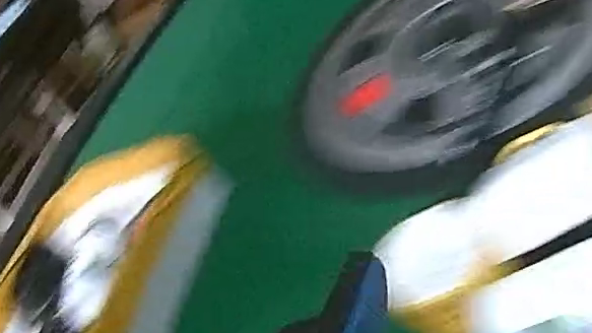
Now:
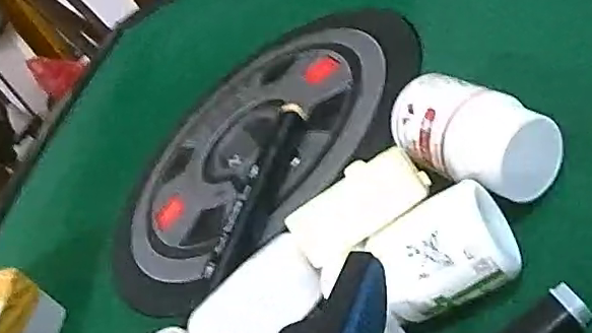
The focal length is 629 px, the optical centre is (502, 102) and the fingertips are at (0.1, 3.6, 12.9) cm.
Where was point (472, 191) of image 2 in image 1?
out of view
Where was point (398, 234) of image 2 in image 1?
out of view
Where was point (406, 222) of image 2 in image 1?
out of view
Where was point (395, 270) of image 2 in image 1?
out of view
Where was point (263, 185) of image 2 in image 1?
[504, 72]
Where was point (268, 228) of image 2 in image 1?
[508, 117]
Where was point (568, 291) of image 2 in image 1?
out of view
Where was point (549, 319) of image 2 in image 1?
out of view
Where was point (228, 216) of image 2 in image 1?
[455, 103]
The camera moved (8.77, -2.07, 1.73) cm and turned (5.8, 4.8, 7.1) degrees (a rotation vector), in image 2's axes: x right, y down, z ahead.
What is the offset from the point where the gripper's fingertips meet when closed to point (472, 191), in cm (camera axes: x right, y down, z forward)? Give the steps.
In image 1: out of view, so can't triangulate
Depth ~ 18.8 cm
Right of the camera = (x - centre x) * depth / focal length = (472 - 502) * 18.8 / 629 = -0.9 cm
Down from the camera = (y - centre y) * depth / focal length = (191 - 102) * 18.8 / 629 = 2.7 cm
Offset = (right, down, depth) - fingertips = (-0.9, 2.7, 18.8) - (0.1, 3.6, 12.9) = (-1.0, -0.9, 5.9) cm
Is that point where the fingertips would close? no
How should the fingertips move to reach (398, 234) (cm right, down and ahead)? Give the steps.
In image 1: out of view, so can't triangulate
Depth ~ 18.8 cm
Right of the camera = (x - centre x) * depth / focal length = (398 - 502) * 18.8 / 629 = -3.1 cm
Down from the camera = (y - centre y) * depth / focal length = (234 - 102) * 18.8 / 629 = 3.9 cm
Offset = (right, down, depth) - fingertips = (-3.1, 3.9, 18.8) - (0.1, 3.6, 12.9) = (-3.2, 0.3, 5.9) cm
Is that point where the fingertips would close? no
